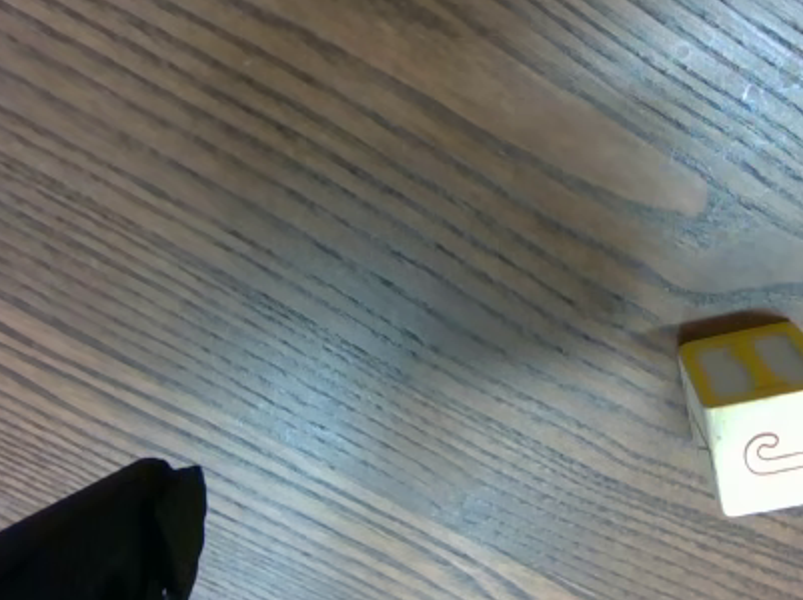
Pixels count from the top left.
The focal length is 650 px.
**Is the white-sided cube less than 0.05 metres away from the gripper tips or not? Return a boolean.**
false

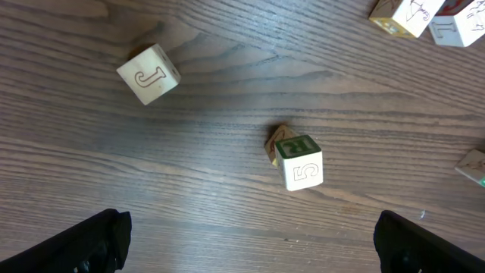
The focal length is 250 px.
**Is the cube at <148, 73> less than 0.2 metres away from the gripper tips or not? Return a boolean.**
true

